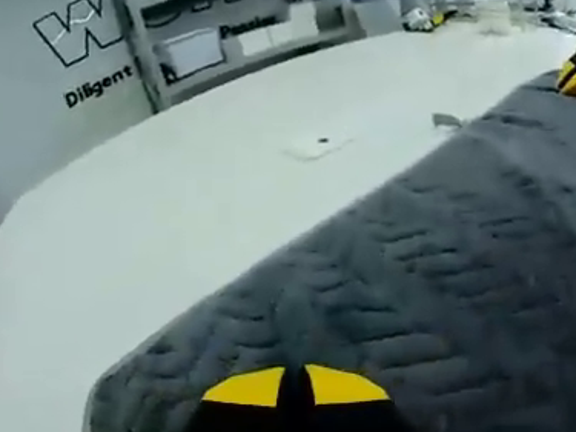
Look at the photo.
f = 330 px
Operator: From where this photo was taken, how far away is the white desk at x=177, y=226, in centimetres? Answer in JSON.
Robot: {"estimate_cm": 25.3}
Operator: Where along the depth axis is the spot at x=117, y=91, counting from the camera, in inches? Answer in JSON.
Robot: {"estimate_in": 79.5}
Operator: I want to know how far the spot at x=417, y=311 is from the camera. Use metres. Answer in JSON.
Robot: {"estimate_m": 0.124}
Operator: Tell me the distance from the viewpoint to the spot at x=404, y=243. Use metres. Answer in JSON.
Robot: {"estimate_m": 0.157}
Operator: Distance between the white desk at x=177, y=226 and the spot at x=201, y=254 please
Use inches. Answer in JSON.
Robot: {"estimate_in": 2.1}
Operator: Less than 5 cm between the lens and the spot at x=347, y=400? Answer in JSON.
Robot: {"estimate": false}
